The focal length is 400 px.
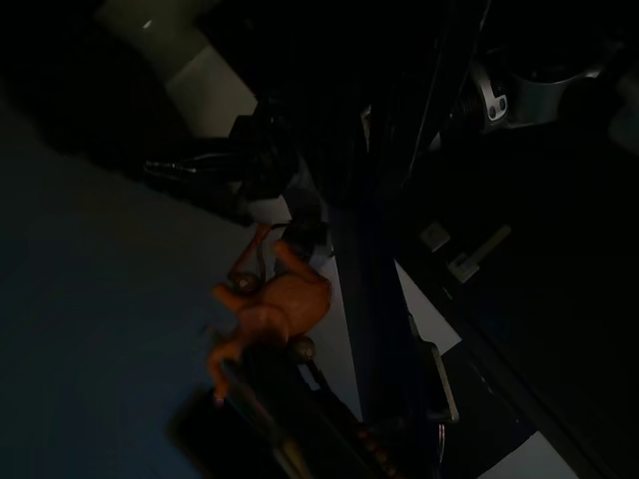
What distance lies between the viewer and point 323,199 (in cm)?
10.1

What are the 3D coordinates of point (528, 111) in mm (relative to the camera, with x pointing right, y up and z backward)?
(173, 113, -328)

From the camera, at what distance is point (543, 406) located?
35.08 inches

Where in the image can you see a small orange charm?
(270,304)

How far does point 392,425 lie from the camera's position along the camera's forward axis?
3.43 inches

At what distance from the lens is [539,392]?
882 mm

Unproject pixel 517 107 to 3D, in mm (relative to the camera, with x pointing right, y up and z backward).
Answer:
(165, 117, -330)

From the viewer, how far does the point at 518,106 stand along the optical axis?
32.9 cm

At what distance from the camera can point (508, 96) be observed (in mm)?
324

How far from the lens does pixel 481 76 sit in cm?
31.4

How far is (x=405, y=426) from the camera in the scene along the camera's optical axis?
0.277ft
